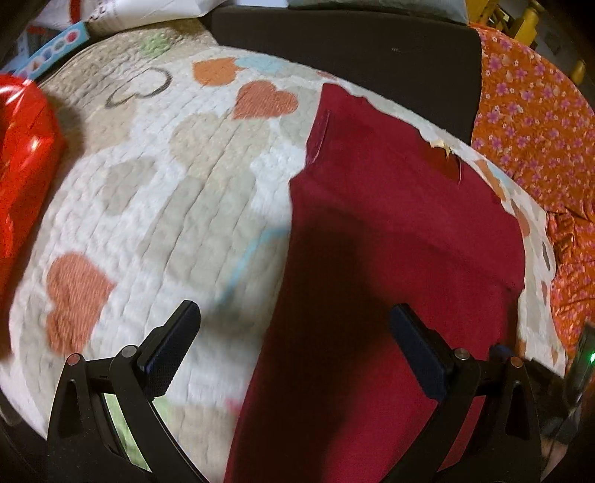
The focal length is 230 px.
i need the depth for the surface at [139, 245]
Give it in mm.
165 mm
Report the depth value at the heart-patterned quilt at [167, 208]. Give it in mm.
185 mm
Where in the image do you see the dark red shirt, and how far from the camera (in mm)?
[391, 230], 220 mm
